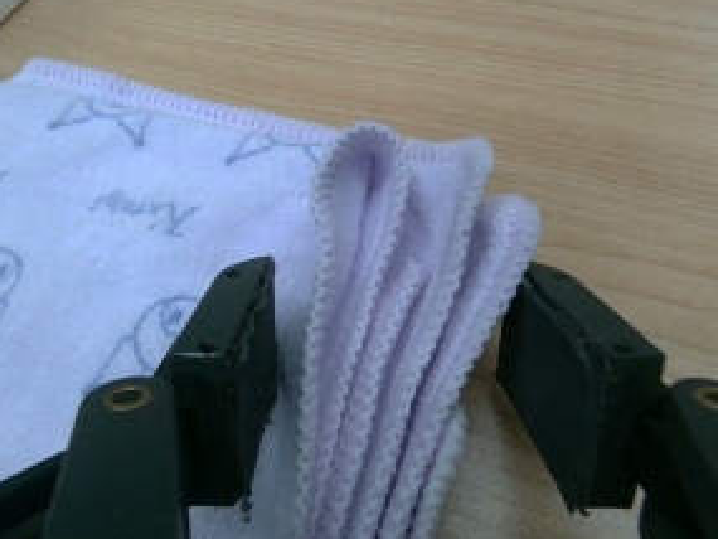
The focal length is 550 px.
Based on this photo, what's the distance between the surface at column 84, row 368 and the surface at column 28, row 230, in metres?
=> 0.035
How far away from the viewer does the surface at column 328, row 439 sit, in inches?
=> 3.1
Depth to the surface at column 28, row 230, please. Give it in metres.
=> 0.104
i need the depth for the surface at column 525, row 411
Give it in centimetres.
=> 8.7
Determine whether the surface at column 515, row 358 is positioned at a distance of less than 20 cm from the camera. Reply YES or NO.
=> YES
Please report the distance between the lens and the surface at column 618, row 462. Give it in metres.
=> 0.070
